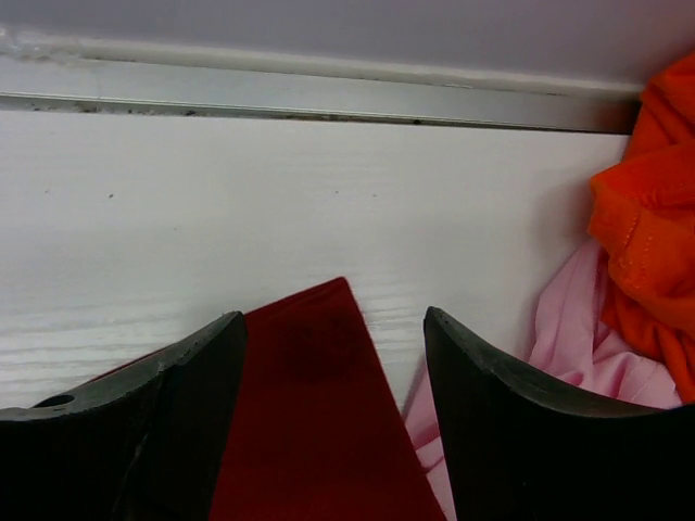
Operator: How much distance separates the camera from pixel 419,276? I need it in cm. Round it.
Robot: 21 cm
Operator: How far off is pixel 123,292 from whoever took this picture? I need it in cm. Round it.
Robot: 18 cm
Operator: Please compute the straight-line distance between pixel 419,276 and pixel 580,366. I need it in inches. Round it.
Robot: 3 in
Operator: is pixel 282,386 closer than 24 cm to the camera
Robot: yes
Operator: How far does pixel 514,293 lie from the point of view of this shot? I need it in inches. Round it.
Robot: 9 in
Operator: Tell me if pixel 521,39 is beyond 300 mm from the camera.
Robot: no
